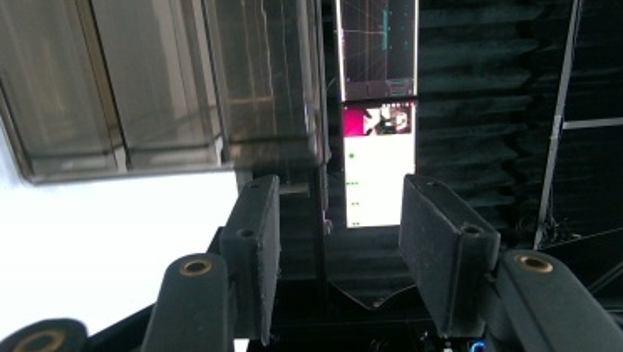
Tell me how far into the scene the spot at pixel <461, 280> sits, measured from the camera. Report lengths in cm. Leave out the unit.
7.4

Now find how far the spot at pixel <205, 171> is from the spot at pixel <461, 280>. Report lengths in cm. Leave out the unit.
8.7

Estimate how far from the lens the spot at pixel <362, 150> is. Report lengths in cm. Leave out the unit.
164.5

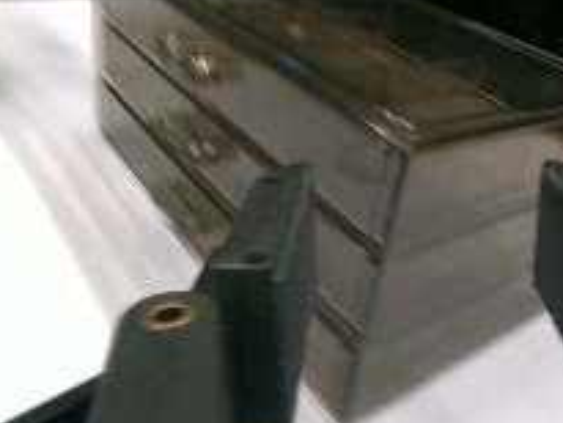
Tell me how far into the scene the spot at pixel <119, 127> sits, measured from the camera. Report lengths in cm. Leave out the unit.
32.6

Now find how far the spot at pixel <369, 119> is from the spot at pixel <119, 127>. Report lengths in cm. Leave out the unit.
20.0

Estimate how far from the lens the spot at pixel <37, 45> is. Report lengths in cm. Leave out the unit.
45.4

